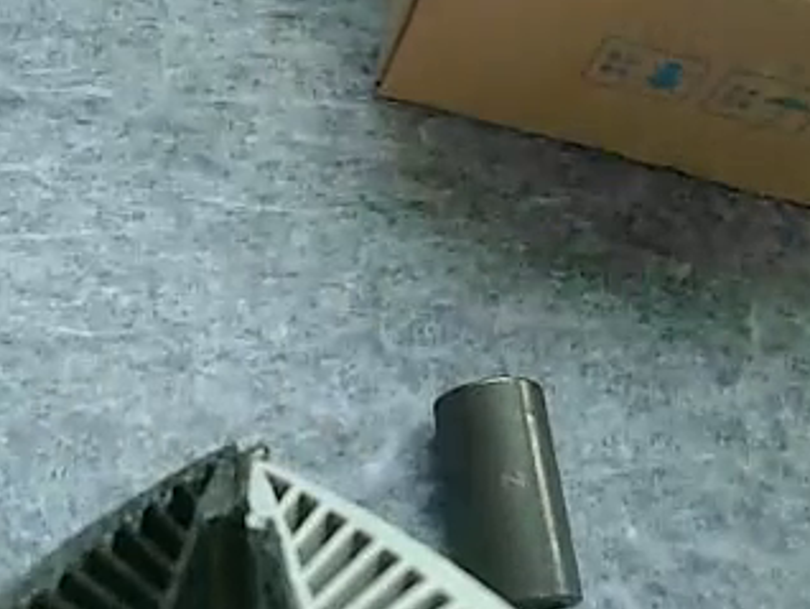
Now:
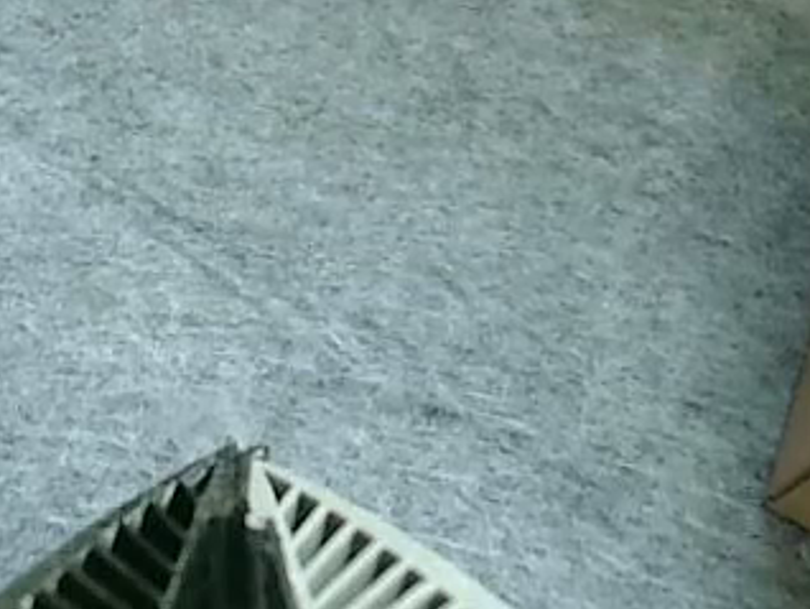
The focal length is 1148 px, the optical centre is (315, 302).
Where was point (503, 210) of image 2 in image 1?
out of view
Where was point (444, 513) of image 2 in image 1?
[24, 207]
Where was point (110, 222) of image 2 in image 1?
out of view
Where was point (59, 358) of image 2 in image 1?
out of view
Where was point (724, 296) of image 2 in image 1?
out of view
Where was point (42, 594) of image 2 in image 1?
on the gripper
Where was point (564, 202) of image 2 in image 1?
out of view
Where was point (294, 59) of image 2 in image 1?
out of view
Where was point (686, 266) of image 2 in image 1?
out of view
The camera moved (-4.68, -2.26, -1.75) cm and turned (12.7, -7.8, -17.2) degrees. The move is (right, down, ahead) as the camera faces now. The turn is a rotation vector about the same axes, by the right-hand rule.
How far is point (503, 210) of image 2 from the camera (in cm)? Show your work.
In image 1: out of view, so can't triangulate
Depth: about 26.6 cm
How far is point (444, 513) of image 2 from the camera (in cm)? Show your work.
In image 1: (24, 207)
Lens distortion: small
Without the rotation = (24, 207) rotated by (-12.7, 7.8, 17.2) degrees = (186, 401)
Parallax in x = 186 - 444 = -258 px
Pixels from centre = 186 - 315 = -129 px
Depth = (focal length * move right - pixels from centre * move ahead) / parallax = (1148 * (-4.68) - (-129) * (-1.75)) / (-258) = (-5372.64 - 225.75) / (-258) = -5598.39 / (-258) = 21.7 cm
